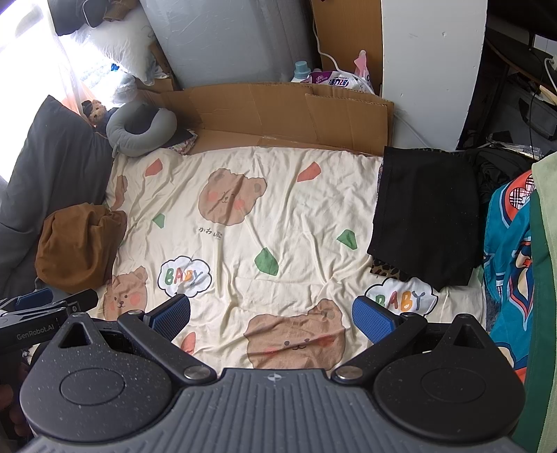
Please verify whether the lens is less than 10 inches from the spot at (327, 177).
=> no
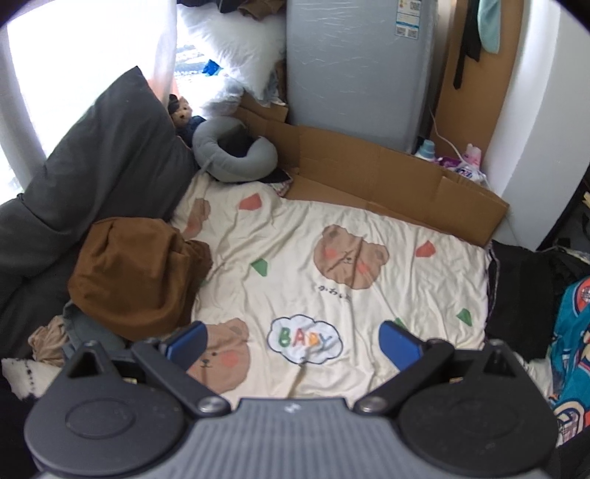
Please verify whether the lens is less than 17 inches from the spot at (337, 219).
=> no
